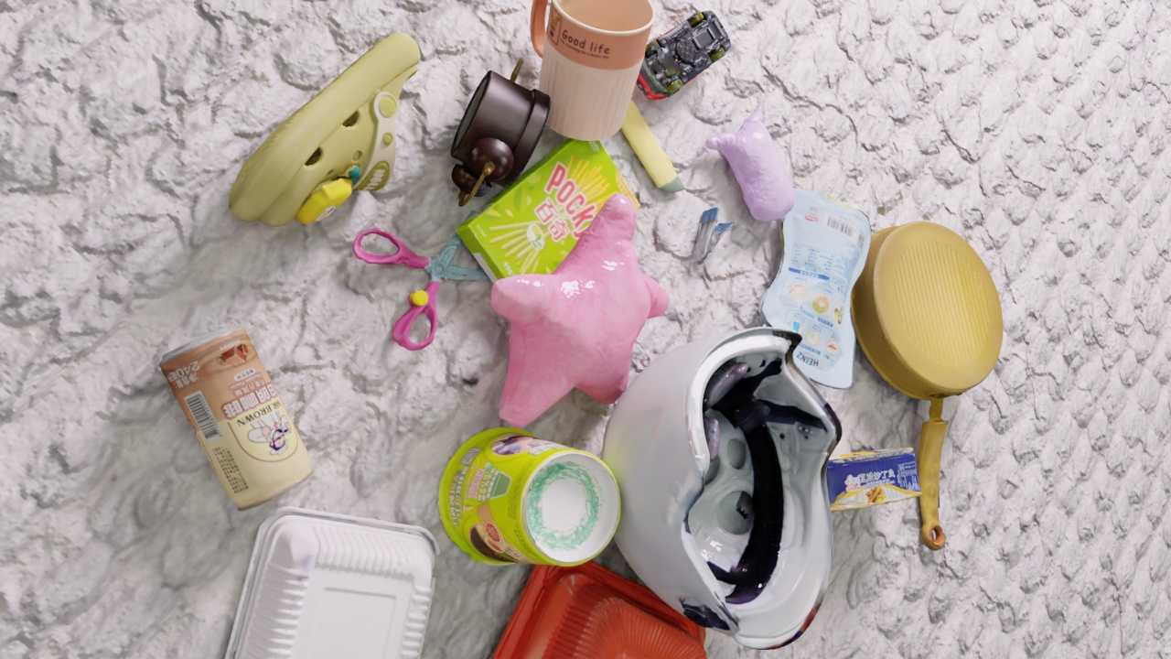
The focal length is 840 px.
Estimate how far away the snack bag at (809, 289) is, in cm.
84.1
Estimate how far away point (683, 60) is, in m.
0.770
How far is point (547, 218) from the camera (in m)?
0.702
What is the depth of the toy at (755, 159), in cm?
82.9
